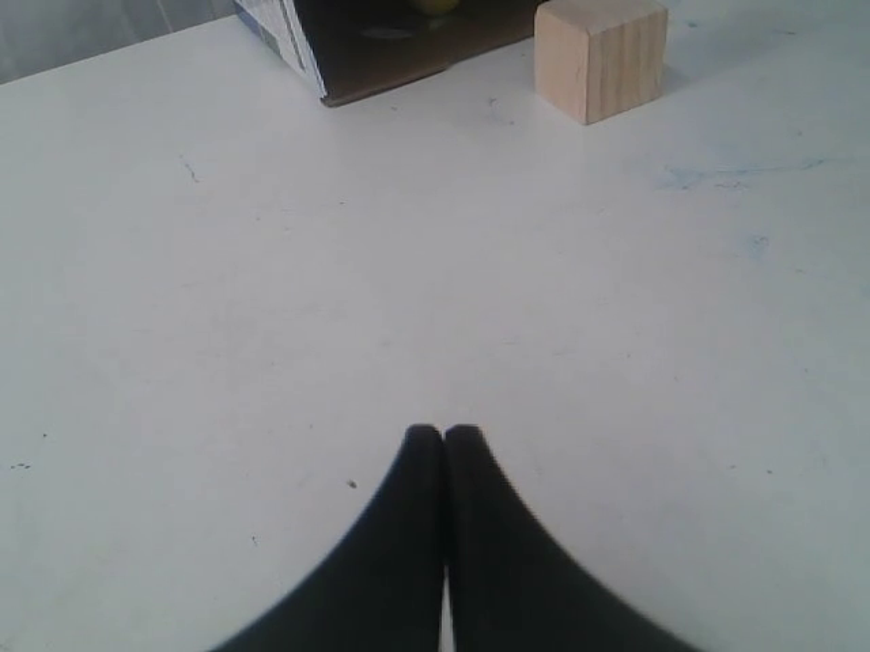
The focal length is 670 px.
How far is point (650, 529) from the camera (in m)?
0.236
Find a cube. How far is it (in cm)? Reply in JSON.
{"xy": [601, 56], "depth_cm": 41.9}
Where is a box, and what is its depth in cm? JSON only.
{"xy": [279, 31], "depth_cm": 50.3}
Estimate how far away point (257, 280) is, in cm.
36.4
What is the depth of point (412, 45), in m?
0.557
